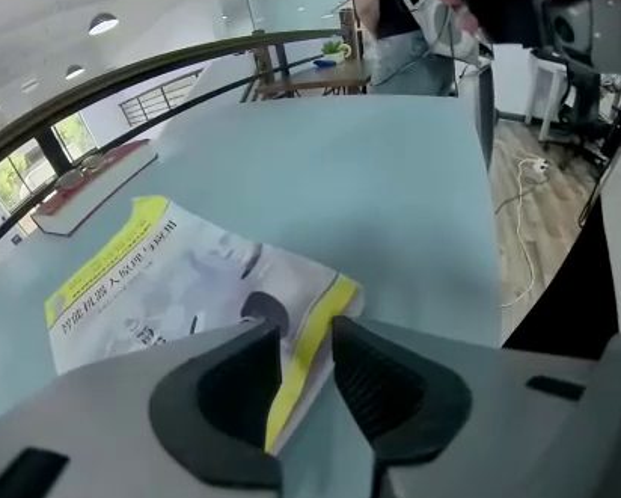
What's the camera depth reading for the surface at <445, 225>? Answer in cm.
19.8 cm

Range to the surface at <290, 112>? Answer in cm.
49.3 cm

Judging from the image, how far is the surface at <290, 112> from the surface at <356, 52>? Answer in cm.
147.6 cm

